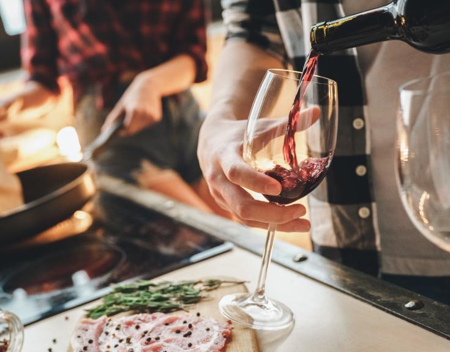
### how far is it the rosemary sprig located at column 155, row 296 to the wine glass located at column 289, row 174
17.0 cm.

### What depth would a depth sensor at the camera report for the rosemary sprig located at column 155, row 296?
69.4 cm.

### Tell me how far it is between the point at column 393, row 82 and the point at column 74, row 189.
36.2 cm.

